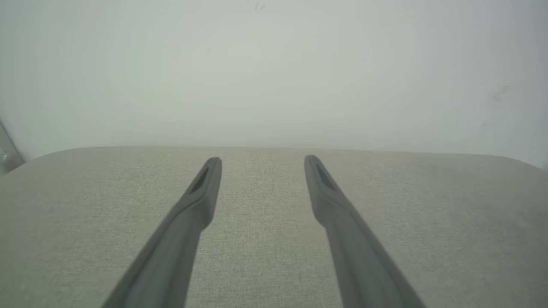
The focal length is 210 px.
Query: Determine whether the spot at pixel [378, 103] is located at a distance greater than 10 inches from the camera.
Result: Yes.
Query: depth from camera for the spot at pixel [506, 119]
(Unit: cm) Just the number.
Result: 64.0
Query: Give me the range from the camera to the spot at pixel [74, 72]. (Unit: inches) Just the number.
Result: 18.8
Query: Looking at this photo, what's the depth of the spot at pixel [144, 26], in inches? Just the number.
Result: 17.6
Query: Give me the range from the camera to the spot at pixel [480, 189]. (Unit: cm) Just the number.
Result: 33.4
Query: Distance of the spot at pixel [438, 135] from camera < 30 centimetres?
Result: No.
